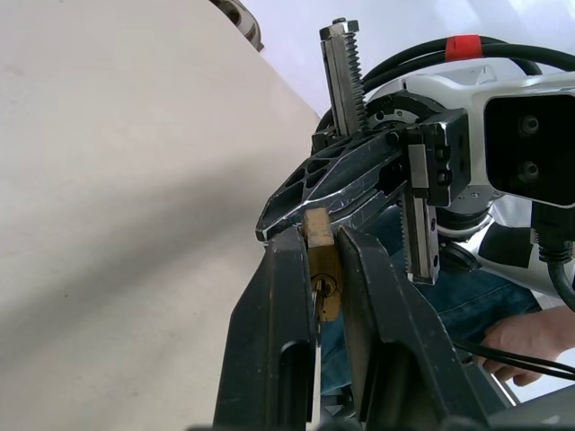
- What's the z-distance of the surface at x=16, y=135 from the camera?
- 19.7 centimetres
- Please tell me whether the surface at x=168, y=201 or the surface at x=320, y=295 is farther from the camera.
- the surface at x=168, y=201
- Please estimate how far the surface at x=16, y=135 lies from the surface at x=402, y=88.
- 21.1 centimetres
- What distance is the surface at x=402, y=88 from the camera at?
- 16.8 centimetres
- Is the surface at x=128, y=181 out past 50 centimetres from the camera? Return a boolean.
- false
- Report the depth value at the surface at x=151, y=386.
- 19.1 centimetres
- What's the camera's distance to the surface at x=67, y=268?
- 19.1 centimetres
